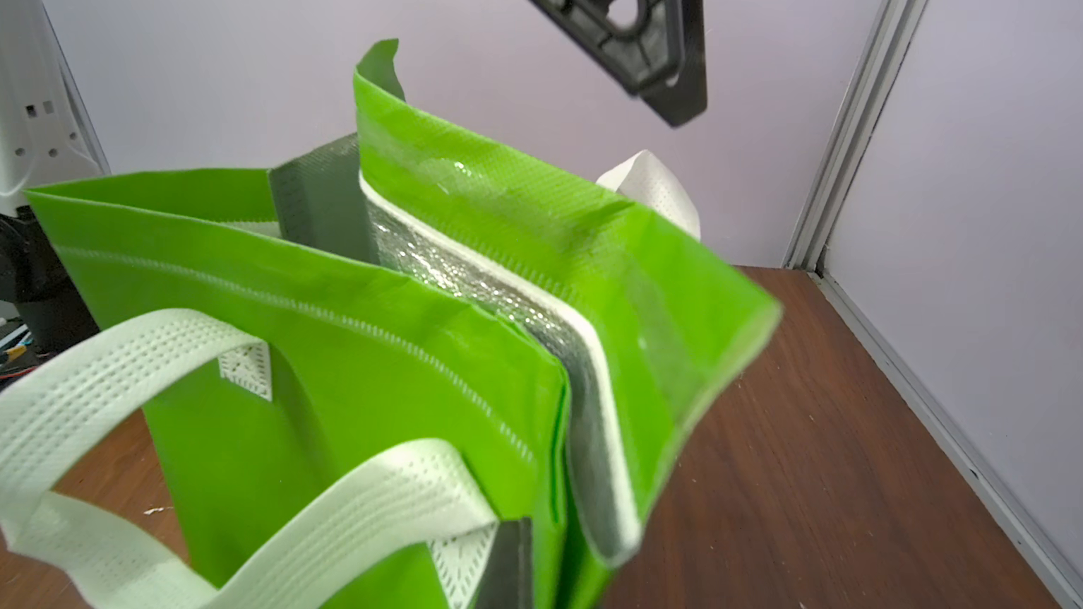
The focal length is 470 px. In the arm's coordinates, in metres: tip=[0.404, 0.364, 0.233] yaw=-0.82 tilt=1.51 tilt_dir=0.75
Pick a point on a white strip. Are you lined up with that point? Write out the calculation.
White strip: pixel (481, 262)
Spot straight below the gripper: (511, 548)
Offset right in the picture ~ -0.009 m
Offset up in the picture ~ 0.032 m
Picture right, in the arm's axes = (cos(yaw), sin(yaw)) = (cos(-0.82), sin(-0.82)) = (0.682, -0.731)
Picture up, in the arm's axes = (-sin(yaw), cos(yaw)) = (0.731, 0.682)
Move = offset right * picture right + offset up * picture up = -0.009 * (0.682, -0.731) + 0.032 * (0.731, 0.682) = (0.017, 0.028) m
Goal = tip + move = (0.404, 0.364) + (0.017, 0.028) = (0.421, 0.392) m
Distance to move = sqrt(0.017**2 + 0.028**2) = 0.033 m
Lined up (within 0.02 m)? 0.033 >= 0.02, so no
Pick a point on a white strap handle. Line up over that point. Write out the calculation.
White strap handle: pixel (410, 497)
Spot straight below the gripper: (511, 548)
Offset right in the picture ~ -0.021 m
Offset up in the picture ~ 0.003 m
Picture right, in the arm's axes = (cos(yaw), sin(yaw)) = (cos(-0.82), sin(-0.82)) = (0.682, -0.731)
Picture up, in the arm's axes = (-sin(yaw), cos(yaw)) = (0.731, 0.682)
Move = offset right * picture right + offset up * picture up = -0.021 * (0.682, -0.731) + 0.003 * (0.731, 0.682) = (-0.012, 0.017) m
Goal = tip + move = (0.404, 0.364) + (-0.012, 0.017) = (0.392, 0.381) m
Distance to move = sqrt((-0.012)**2 + 0.017**2) = 0.021 m
Lined up already (within 0.02 m)? 0.021 >= 0.02, so no
